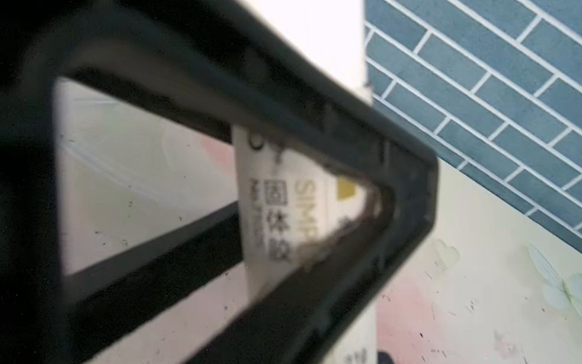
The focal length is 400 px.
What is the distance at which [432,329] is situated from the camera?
1.309ft

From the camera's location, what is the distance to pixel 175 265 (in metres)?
0.08

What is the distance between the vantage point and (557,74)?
18.16 inches

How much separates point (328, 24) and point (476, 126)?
0.55 meters

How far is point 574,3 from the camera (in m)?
0.41

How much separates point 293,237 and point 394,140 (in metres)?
0.02

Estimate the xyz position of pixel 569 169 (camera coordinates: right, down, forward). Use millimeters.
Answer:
(380, -17, 527)

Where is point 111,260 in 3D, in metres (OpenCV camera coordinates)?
(-0.034, 0.014, 0.081)

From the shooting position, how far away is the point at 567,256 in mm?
555

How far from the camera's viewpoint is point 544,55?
1.490ft

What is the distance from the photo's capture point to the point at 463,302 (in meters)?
0.43

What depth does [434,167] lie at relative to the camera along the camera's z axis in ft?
0.23

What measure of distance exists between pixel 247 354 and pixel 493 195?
59.4cm

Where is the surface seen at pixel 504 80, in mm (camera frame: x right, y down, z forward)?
(274, -121, 491)

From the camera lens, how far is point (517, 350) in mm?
426
